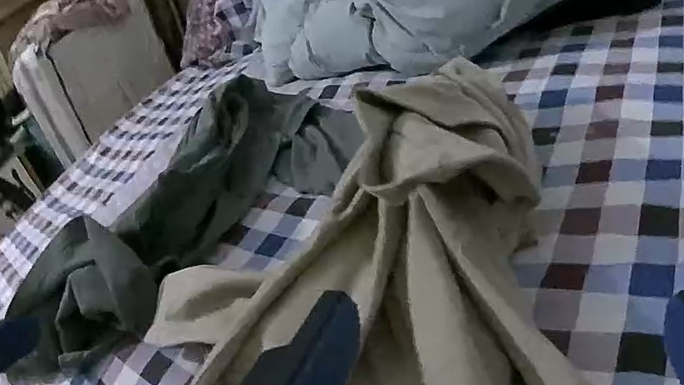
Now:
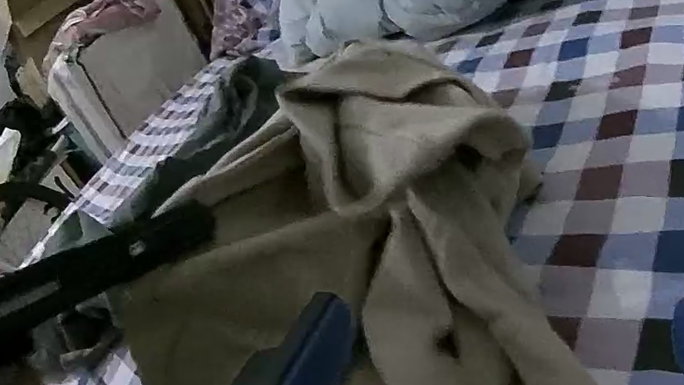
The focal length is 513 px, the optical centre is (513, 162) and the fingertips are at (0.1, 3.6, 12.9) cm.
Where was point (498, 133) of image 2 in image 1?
[511, 180]
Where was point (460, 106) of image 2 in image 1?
[489, 146]
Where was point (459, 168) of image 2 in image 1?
[478, 200]
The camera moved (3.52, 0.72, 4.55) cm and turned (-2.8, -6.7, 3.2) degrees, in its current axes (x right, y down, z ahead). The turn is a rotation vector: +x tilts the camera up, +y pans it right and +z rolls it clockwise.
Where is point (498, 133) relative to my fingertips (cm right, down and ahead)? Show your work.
Match in image 1: (511, 180)
Lens distortion: small
Without the rotation = (511, 180) rotated by (2.8, 6.7, -3.2) degrees = (572, 153)
Parallax in x = 572 − 498 = 74 px
Pixels from centre = 572 − 513 = 59 px
Depth = (focal length × move right − pixels from centre × move ahead) ÷ parallax = (513 × 3.52 − 59 × 4.55) ÷ 74 = (1805.76 − 268.45) ÷ 74 = 1537.31 ÷ 74 = 20.8 cm
Right of the camera = (x − centre x) × depth ÷ focal length = (498 − 513) × 20.8 ÷ 513 = -0.6 cm
Down from the camera = (y − centre y) × depth ÷ focal length = (133 − 162) × 20.8 ÷ 513 = -1.2 cm
Offset = (right, down, depth) − fingertips = (-0.6, -1.2, 20.8) − (0.1, 3.6, 12.9) = (-0.7, -4.8, 7.9) cm
Between the fingers? no
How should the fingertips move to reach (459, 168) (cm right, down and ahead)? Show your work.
Match in image 1: (478, 200)
Lens distortion: small
Without the rotation = (478, 200) rotated by (2.8, 6.7, -3.2) degrees = (540, 175)
Parallax in x = 540 − 459 = 81 px
Pixels from centre = 540 − 513 = 27 px
Depth = (focal length × move right − pixels from centre × move ahead) ÷ parallax = (513 × 3.52 − 27 × 4.55) ÷ 81 = (1805.76 − 122.85) ÷ 81 = 1682.91 ÷ 81 = 20.8 cm
Right of the camera = (x − centre x) × depth ÷ focal length = (459 − 513) × 20.8 ÷ 513 = -2.2 cm
Down from the camera = (y − centre y) × depth ÷ focal length = (168 − 162) × 20.8 ÷ 513 = 0.2 cm
Offset = (right, down, depth) − fingertips = (-2.2, 0.2, 20.8) − (0.1, 3.6, 12.9) = (-2.3, -3.4, 7.9) cm
Between the fingers? no
